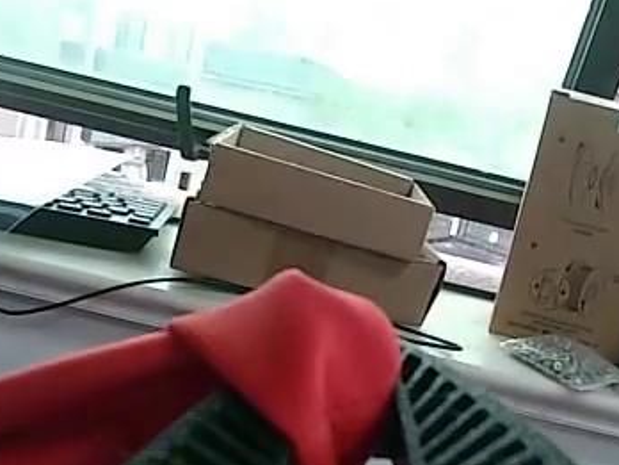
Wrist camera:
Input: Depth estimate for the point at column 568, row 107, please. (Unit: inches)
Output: Depth: 22.5 in.
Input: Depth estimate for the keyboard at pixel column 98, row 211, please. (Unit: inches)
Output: Depth: 24.2 in.
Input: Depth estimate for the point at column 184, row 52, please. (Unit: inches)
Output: Depth: 35.3 in.
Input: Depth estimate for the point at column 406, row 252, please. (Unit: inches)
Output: Depth: 22.3 in.
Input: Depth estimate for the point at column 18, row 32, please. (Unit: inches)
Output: Depth: 36.1 in.
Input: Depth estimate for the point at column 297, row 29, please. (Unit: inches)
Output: Depth: 34.4 in.
